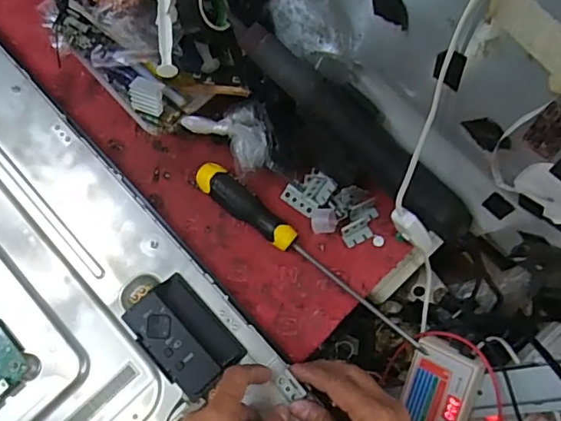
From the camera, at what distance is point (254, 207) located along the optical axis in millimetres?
464

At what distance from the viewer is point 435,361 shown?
52.0cm

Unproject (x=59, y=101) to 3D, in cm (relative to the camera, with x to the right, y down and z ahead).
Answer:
(-21.6, -10.7, 51.4)

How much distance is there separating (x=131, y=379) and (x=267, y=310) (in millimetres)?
128

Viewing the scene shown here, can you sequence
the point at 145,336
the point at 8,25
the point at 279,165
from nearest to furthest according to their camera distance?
the point at 145,336 → the point at 279,165 → the point at 8,25

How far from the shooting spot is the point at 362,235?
0.478 meters

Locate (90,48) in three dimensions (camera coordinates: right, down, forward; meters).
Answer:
(-0.164, -0.140, 0.455)

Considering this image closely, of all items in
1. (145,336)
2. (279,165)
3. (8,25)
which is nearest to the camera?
(145,336)

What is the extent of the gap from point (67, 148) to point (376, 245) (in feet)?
0.966

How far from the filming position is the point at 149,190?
0.490 m

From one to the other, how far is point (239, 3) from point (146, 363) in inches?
12.16

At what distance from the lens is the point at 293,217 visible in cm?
48.7

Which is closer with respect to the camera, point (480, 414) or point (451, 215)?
point (451, 215)

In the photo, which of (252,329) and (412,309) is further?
(412,309)

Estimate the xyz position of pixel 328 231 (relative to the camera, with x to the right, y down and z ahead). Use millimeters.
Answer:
(41, 18, 465)

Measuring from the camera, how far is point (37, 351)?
0.443 metres

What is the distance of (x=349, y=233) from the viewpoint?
47.7 cm

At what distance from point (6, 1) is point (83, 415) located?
1.352ft

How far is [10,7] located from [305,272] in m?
0.400

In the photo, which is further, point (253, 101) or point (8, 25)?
point (8, 25)

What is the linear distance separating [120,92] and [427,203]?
0.912 ft

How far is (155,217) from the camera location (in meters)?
0.473

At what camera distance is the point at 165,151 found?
0.500m
